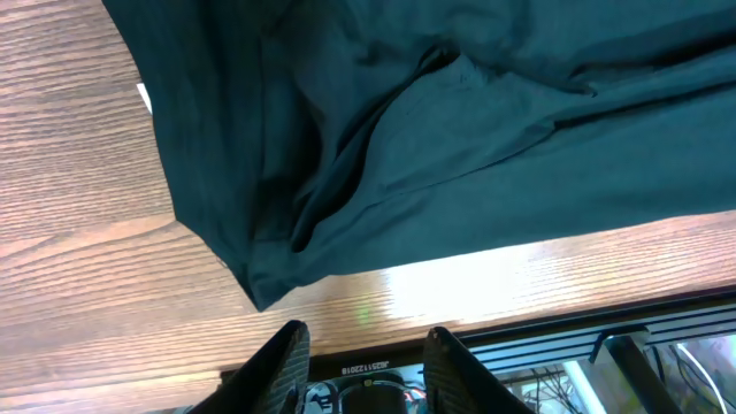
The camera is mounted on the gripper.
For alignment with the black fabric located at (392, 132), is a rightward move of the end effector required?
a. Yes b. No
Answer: a. Yes
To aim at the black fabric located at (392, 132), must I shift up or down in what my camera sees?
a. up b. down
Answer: a. up
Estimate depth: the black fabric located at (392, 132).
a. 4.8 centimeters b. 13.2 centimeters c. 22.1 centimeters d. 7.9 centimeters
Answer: c. 22.1 centimeters
